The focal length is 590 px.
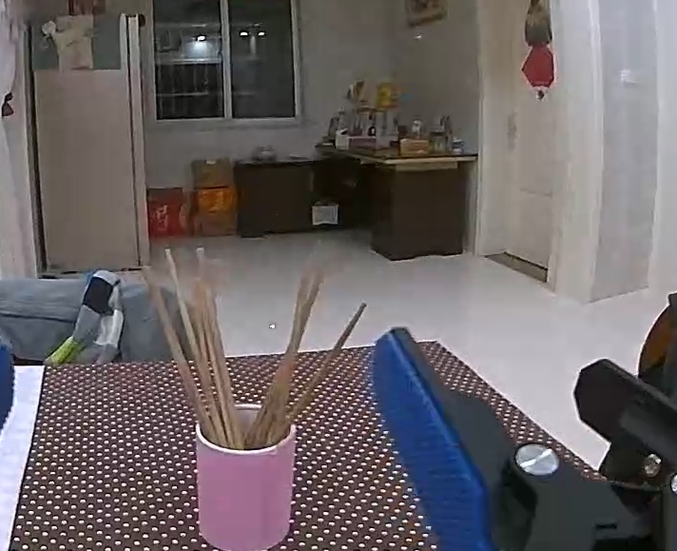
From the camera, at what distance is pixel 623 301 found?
10.584 feet

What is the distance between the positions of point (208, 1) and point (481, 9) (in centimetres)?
233.8

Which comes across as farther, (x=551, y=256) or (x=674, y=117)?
(x=551, y=256)

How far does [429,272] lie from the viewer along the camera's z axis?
3.883m

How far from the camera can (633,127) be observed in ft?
10.106

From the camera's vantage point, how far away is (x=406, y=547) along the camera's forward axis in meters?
0.474

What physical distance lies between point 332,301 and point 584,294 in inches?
59.05

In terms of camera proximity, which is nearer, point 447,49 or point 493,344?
point 493,344

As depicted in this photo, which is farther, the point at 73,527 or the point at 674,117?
the point at 674,117

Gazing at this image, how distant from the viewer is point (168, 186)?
4856 millimetres

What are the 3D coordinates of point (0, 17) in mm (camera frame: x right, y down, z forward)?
(-1549, -1200, 2214)

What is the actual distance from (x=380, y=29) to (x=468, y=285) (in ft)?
8.924

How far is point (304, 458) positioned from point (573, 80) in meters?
3.147

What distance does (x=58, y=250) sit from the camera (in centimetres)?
355.9

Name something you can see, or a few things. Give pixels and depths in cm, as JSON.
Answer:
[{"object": "pink cup", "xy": [245, 490], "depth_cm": 42.9}]

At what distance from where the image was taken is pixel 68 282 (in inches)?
34.94

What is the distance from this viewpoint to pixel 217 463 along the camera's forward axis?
427 millimetres

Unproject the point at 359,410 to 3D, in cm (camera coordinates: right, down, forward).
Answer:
(3.1, 16.4, 70.6)
